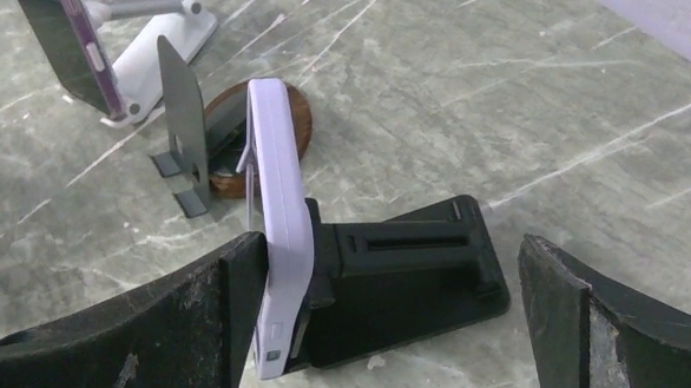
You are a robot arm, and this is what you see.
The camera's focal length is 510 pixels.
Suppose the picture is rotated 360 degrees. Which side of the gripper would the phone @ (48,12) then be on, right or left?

Left

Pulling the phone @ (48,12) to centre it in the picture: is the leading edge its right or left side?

Right

